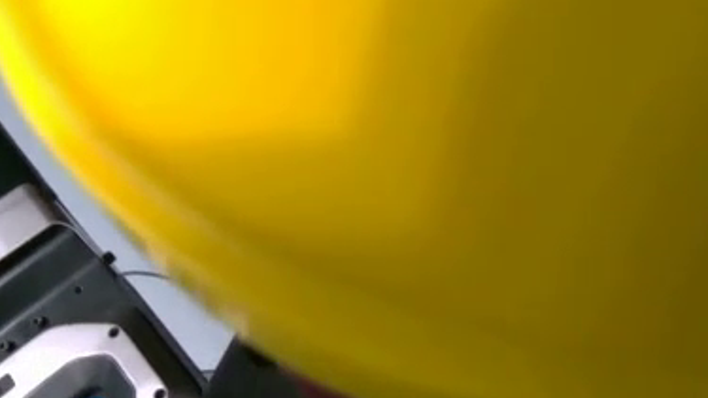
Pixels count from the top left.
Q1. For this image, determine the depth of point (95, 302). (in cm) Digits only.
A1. 61.6

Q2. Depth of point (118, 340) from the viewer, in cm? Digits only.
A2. 61.3

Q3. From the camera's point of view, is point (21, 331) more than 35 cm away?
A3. Yes.

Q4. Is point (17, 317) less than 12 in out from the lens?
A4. No.

